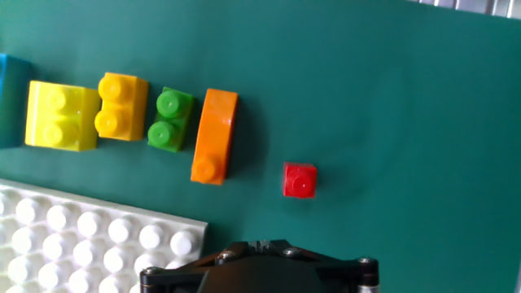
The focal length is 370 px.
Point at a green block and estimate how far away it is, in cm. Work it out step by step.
Location: (174, 104)
Edge pixels: (162, 148), (178, 91)
Size in pixels = sqrt((178 - 162)^2 + (148 - 91)^2) = 59 px
Real size ≈ 5.9 cm
Depth = focal length * real size / size in pixels = 370 * 5.9 / 59 = 37.0 cm
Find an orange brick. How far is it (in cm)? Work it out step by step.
Location: (217, 116)
Edge pixels: (207, 183), (221, 90)
Size in pixels = sqrt((221 - 207)^2 + (183 - 90)^2) = 94 px
Real size ≈ 9.7 cm
Depth = focal length * real size / size in pixels = 370 * 9.7 / 94 = 38.2 cm
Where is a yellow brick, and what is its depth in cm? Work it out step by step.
Location: (62, 105)
Edge pixels: (59, 148), (66, 86)
Size in pixels = sqrt((66 - 59)^2 + (148 - 86)^2) = 62 px
Real size ≈ 5.9 cm
Depth = focal length * real size / size in pixels = 370 * 5.9 / 62 = 35.2 cm
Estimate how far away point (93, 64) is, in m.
0.40
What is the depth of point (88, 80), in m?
0.40
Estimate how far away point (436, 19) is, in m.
0.39
